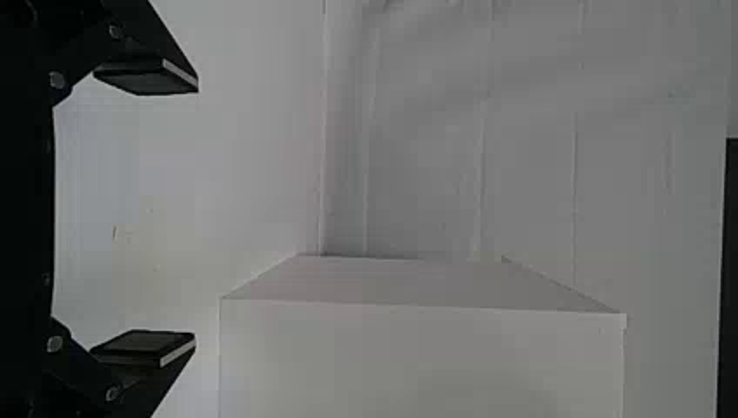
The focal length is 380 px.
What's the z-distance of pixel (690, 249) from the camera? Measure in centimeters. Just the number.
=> 91.6
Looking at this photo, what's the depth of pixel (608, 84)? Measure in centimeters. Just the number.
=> 92.8
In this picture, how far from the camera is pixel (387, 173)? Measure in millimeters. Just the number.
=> 955
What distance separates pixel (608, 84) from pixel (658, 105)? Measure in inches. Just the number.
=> 5.3
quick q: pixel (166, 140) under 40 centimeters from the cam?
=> yep
